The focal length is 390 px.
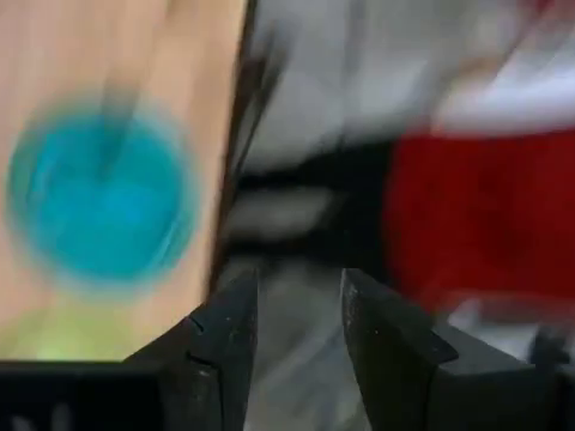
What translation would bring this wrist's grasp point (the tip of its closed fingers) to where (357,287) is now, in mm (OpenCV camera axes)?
(12, -3, -17)

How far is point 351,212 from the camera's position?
2.670 ft

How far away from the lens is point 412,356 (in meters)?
0.066

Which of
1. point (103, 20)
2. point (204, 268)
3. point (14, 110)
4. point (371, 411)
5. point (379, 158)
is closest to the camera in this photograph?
point (371, 411)

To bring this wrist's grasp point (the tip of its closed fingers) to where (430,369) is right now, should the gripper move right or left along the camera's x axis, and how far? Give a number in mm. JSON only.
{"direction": "right", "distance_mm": 17}

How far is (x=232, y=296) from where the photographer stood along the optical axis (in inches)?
3.30

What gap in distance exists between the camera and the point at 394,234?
75.9 centimetres

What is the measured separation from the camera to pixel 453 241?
2.267ft

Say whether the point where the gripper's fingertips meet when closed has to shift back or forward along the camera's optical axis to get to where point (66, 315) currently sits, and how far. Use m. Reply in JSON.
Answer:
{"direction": "forward", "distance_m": 0.180}

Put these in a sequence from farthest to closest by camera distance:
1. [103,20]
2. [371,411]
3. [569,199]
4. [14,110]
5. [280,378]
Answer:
[280,378] > [569,199] > [103,20] > [14,110] > [371,411]

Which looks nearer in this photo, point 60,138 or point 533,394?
point 533,394

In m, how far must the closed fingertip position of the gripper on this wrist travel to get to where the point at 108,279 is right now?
0.258

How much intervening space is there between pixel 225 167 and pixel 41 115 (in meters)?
0.182

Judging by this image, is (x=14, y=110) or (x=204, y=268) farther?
(x=204, y=268)

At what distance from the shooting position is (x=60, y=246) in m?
0.287

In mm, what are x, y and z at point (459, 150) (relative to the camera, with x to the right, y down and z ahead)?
(290, -110, 669)

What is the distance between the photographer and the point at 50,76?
28.7cm

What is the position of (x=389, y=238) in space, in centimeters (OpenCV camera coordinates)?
(19.8, 4.6, 76.5)

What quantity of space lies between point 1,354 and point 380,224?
25.48 inches

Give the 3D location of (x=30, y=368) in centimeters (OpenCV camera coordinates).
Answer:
(-2.3, 1.4, 3.4)

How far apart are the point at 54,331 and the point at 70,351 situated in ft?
0.069

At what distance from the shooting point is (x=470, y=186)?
661mm

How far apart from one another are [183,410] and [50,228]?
0.297 meters

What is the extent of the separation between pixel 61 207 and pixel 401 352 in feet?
0.967

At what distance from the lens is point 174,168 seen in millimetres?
367

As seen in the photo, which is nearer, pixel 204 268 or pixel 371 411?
pixel 371 411

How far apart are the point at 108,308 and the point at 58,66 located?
0.645 ft
